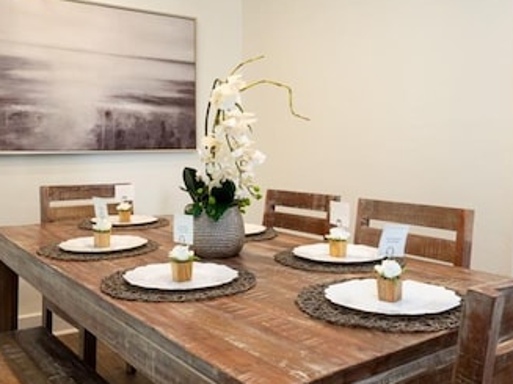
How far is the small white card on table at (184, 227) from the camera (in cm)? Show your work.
Edges: (184, 213), (183, 245)
Real span ≈ 9.2 cm
Span in pixels = sqrt((184 - 183)^2 + (245 - 213)^2) = 32 px
Focal length ≈ 540 px
Depth = focal length * real span / span in pixels = 540 * 9.2 / 32 = 155.2 cm
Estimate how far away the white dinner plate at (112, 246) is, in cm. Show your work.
Edges: (57, 247), (148, 240)
Real span ≈ 28.9 cm
Span in pixels = sqrt((148 - 57)^2 + (247 - 240)^2) = 91 px
Depth = focal length * real span / span in pixels = 540 * 28.9 / 91 = 171.5 cm
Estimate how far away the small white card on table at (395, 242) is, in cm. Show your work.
Edges: (393, 223), (393, 258)
Real span ≈ 8.7 cm
Span in pixels = 258 - 223 = 35 px
Depth = focal length * real span / span in pixels = 540 * 8.7 / 35 = 134.2 cm
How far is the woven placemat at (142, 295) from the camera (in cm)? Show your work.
Edges: (100, 287), (255, 285)
Real span ≈ 34.7 cm
Span in pixels = sqrt((255 - 100)^2 + (287 - 285)^2) = 155 px
Depth = focal length * real span / span in pixels = 540 * 34.7 / 155 = 120.9 cm
